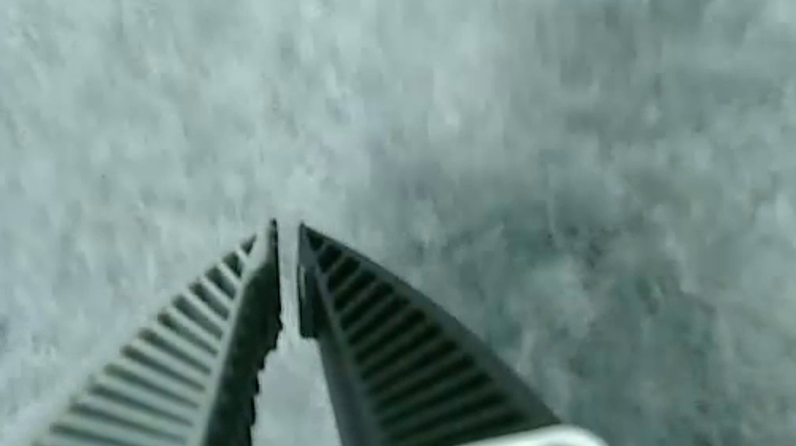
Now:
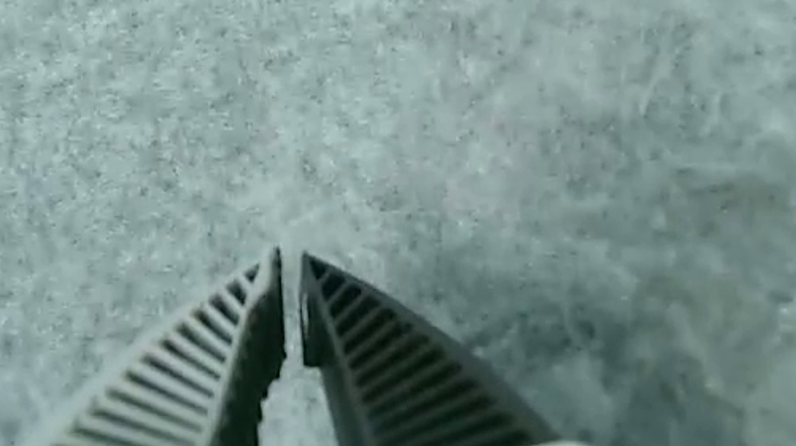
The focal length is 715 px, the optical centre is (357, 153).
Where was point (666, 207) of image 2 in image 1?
[657, 103]
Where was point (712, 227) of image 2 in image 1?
[701, 123]
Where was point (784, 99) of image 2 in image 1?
out of view
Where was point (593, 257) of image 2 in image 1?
[579, 156]
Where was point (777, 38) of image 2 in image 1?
out of view
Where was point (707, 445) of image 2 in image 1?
[676, 338]
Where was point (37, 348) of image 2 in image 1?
[17, 249]
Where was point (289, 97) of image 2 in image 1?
out of view
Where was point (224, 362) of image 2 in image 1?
[221, 338]
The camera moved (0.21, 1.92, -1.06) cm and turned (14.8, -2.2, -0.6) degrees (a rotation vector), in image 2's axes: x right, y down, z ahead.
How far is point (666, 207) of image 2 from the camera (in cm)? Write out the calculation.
Same point in image 1: (657, 103)
Lens distortion: small
With the camera's turn undone = (657, 103) rotated by (-14.8, 2.2, 0.6) degrees = (695, 294)
Parallax in y = 294 - 207 = 87 px
Pixels from centre = 294 - 153 = 141 px
Depth = (focal length * move down - pixels from centre * move ahead) / parallax = (715 * 1.92 - 141 * (-1.06)) / 87 = (1372.8 - (-149.46)) / 87 = 1522.26 / 87 = 17.5 cm
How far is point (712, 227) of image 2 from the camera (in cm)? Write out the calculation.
Same point in image 1: (701, 123)
Lens distortion: small
With the camera's turn undone = (701, 123) rotated by (-14.8, 2.2, 0.6) degrees = (744, 315)
Parallax in y = 315 - 227 = 88 px
Pixels from centre = 315 - 153 = 162 px
Depth = (focal length * move down - pixels from centre * move ahead) / parallax = (715 * 1.92 - 162 * (-1.06)) / 88 = (1372.8 - (-171.72)) / 88 = 1544.52 / 88 = 17.6 cm
